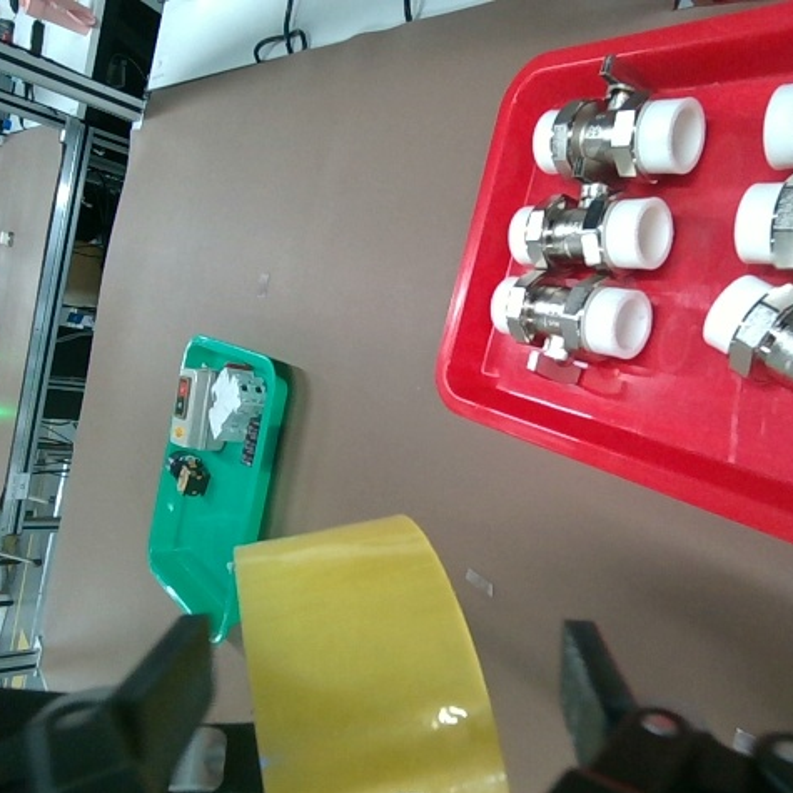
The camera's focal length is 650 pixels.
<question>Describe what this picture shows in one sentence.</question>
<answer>A view over a brown work surface with metal valves with white ends in a red tray, small electrical-looking parts in a green tray, and a large yellow roll between dark gripper fingers.</answer>
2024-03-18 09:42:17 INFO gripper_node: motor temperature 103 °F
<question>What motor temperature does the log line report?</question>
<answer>103 °F</answer>
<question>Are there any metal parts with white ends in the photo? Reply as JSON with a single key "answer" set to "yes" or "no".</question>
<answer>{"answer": "yes"}</answer>
<question>Tell me how the hand must move, in its own frame, to be at the tape at (371, 668). [centimetres] Answer in a sentence.</question>
<answer>I'd say 0.4 cm to the left, 0.1 cm down and 1.2 cm back.</answer>
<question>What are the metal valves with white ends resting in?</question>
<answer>The red tray</answer>
